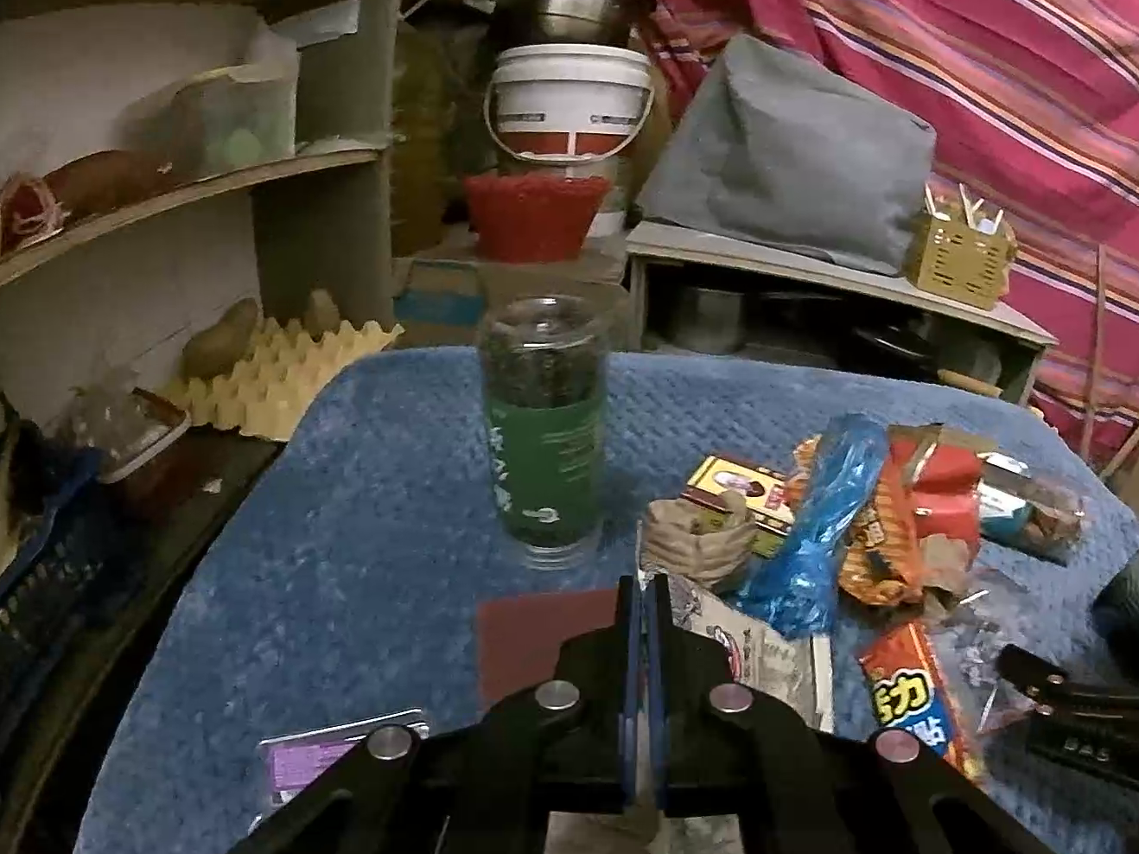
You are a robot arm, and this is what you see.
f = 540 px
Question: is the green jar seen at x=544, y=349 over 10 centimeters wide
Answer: No

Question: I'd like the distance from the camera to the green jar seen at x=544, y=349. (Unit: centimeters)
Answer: 20.4

